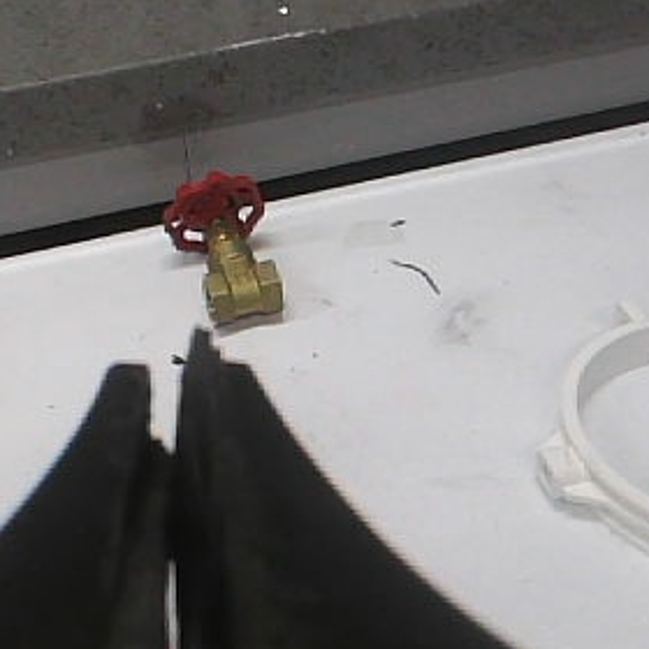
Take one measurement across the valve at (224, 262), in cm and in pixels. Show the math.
True size: about 7.2 cm
Edges: (206, 178), (237, 319)
Size in pixels = sqrt((237 - 206)^2 + (319 - 178)^2) = 144 px
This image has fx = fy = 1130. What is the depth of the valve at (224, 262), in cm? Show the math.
Distance = focal length * true size / size in pixels = 1130 * 7.2 / 144 = 56.5 cm
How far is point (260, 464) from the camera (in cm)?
9.5
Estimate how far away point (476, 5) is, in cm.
58.0
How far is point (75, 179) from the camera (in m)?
0.593
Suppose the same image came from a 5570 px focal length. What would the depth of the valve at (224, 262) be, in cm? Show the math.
Distance = focal length * true size / size in pixels = 5570 * 7.2 / 144 = 278.5 cm
